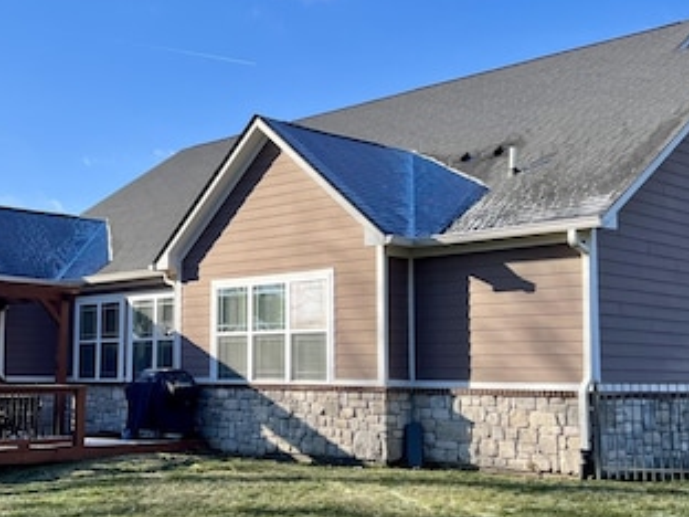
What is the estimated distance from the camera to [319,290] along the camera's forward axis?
14162 millimetres

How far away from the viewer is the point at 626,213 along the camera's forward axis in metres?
12.8

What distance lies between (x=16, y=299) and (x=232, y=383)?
3.72 m

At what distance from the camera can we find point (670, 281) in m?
13.4

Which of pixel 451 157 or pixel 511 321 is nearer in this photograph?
pixel 511 321

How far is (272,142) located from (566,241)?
15.8 feet

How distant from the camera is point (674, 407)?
1296cm

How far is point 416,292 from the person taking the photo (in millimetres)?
13837

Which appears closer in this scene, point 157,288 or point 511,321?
point 511,321

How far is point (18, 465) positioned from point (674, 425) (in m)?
8.77

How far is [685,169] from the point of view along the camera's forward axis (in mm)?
13877

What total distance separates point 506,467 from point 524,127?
5917mm

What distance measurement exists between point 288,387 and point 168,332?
363cm

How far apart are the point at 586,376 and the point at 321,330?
12.7ft

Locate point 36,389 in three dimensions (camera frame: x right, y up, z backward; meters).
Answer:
(-4.43, -1.90, -13.40)

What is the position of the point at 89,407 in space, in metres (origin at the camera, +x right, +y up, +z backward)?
(-5.00, -2.93, -18.38)

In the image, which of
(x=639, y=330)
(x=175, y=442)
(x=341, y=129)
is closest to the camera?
(x=639, y=330)

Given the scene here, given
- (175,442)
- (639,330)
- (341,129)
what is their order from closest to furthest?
(639,330), (175,442), (341,129)

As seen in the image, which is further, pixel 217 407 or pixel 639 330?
pixel 217 407

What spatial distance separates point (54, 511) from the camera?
9782 mm

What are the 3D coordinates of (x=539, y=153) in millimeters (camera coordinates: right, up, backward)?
(2839, 1548, -14686)

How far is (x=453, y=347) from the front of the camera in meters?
13.3

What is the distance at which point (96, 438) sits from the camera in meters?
16.6
